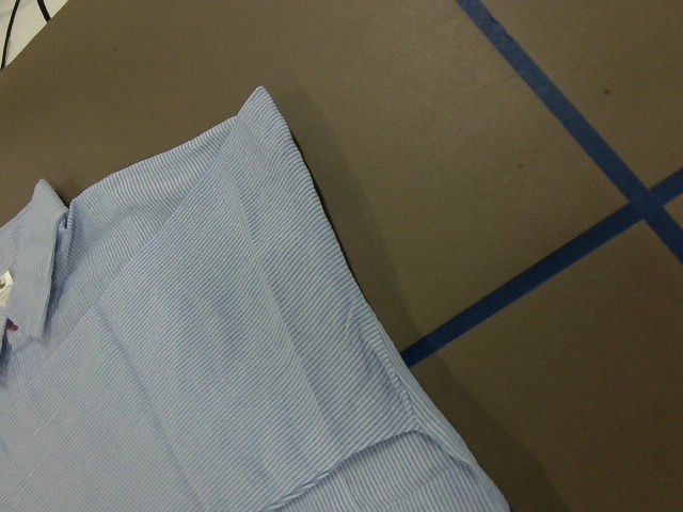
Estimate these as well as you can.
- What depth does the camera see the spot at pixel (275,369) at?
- Approximately 11.6 inches.
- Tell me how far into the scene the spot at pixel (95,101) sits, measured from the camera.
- Approximately 15.3 inches.
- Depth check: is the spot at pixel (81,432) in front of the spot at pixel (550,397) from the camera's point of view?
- No.
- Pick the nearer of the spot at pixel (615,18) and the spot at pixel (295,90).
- The spot at pixel (615,18).
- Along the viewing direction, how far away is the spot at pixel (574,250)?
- Approximately 9.7 inches.
